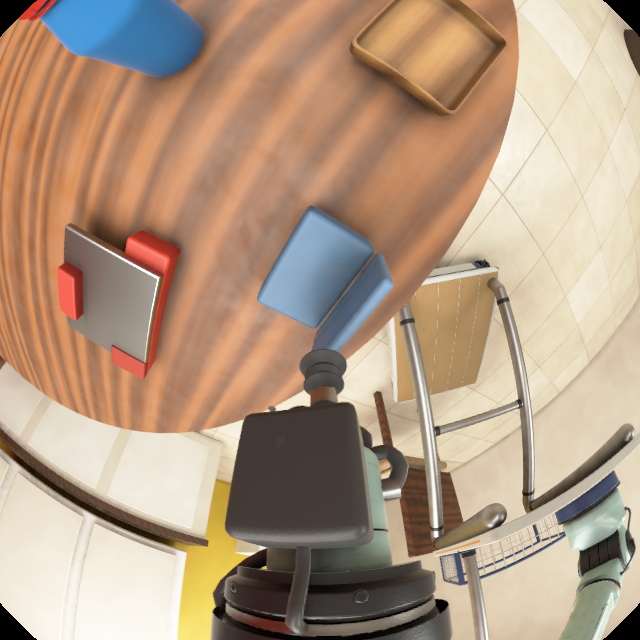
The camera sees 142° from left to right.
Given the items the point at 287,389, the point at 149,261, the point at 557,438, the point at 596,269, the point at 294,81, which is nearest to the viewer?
the point at 294,81

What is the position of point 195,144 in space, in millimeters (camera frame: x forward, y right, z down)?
(157, -100, -141)

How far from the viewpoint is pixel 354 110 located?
0.148 metres

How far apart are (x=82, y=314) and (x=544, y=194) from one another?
1.545m

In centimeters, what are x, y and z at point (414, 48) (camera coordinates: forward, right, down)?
(10.5, 7.0, -20.2)

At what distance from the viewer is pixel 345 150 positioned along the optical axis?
16.7cm

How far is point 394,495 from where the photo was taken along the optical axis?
0.230 ft

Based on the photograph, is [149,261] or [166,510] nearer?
[149,261]

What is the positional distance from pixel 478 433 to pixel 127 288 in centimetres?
263.7

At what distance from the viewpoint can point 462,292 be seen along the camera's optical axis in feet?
3.025

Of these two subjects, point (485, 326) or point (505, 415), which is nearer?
point (485, 326)

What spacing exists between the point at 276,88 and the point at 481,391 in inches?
77.03

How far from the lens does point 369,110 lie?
0.484 feet

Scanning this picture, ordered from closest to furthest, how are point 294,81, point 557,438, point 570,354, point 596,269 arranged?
point 294,81 → point 596,269 → point 570,354 → point 557,438

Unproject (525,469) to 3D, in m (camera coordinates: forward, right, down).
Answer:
(0.660, 0.807, 0.587)

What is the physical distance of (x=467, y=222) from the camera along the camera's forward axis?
35.09 inches

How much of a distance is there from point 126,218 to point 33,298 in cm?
28.0

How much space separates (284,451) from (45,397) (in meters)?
2.316

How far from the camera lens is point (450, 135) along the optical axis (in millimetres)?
154

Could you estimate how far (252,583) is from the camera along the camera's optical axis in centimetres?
3.7

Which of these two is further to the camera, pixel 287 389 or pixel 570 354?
pixel 570 354

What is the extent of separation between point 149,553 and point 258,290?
1909 mm

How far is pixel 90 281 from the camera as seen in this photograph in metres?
0.183
